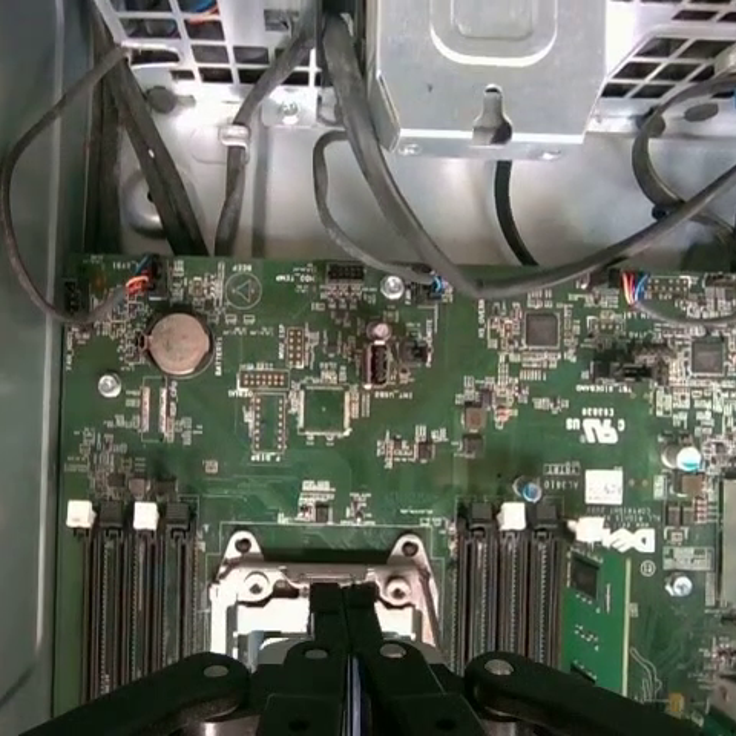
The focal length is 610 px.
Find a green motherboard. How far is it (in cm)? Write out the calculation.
Pixel: (328, 410)
Endpoints: (62, 484), (722, 492)
Size in pixels = sqrt((722 - 62)^2 + (492 - 484)^2) = 660 px
Real size: about 22.5 cm
Distance from the camera = focal length * real size / size in pixels = 610 * 22.5 / 660 = 20.8 cm
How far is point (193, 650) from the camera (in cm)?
20.2
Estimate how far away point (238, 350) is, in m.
0.206
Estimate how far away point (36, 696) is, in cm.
19.2
